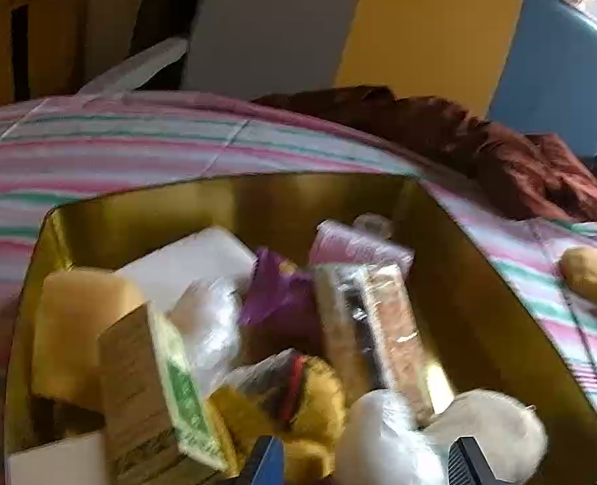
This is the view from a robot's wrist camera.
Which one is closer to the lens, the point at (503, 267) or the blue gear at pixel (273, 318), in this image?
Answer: not in the image
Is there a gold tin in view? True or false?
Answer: true
